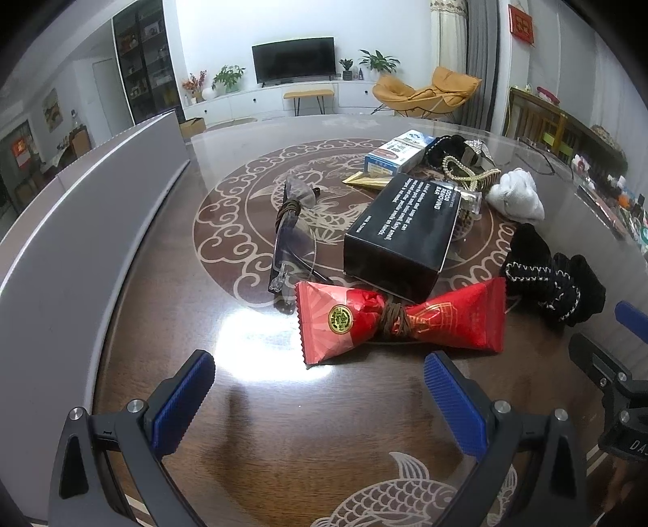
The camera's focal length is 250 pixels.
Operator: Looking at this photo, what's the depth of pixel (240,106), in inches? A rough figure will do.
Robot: It's roughly 88 inches from the lens.
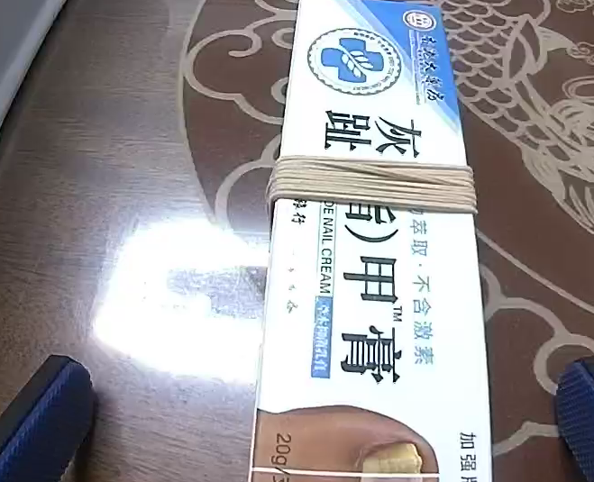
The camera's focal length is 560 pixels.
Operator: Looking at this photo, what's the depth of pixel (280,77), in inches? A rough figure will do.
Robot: It's roughly 7 inches from the lens.
